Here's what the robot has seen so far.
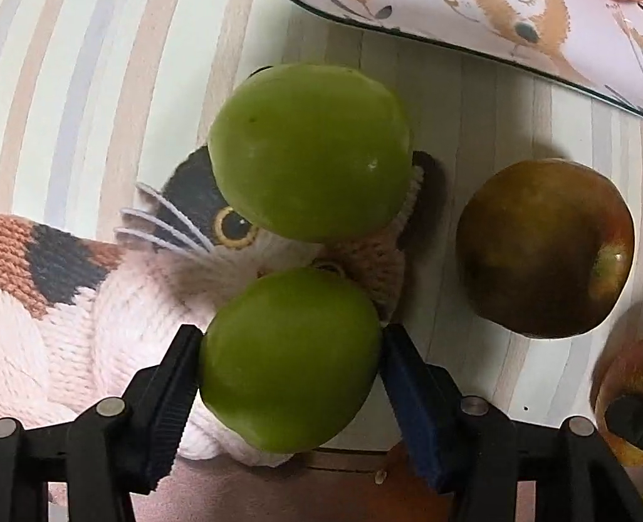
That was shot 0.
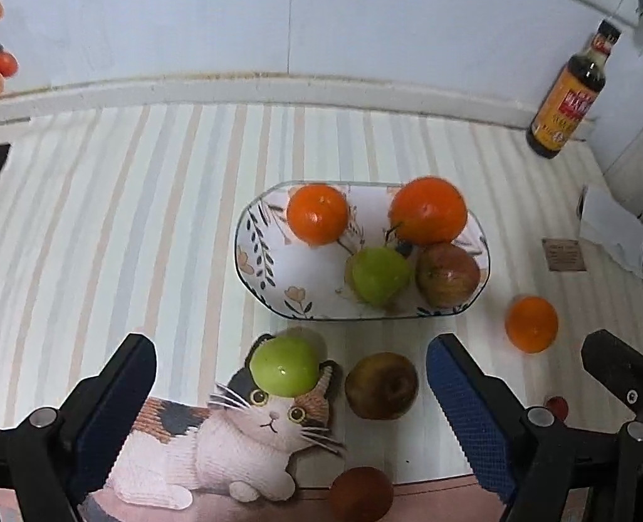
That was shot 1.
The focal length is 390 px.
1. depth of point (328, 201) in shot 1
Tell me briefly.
Maybe 37.7 centimetres.
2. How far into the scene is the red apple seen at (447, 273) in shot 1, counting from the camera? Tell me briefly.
It's roughly 34.9 centimetres from the lens.
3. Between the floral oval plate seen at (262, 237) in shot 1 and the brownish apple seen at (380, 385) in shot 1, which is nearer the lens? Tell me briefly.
Should be the brownish apple.
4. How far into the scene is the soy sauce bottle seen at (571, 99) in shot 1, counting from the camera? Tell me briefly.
Maybe 42.2 centimetres.
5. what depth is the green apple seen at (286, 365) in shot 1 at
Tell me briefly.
Close to 31.2 centimetres.
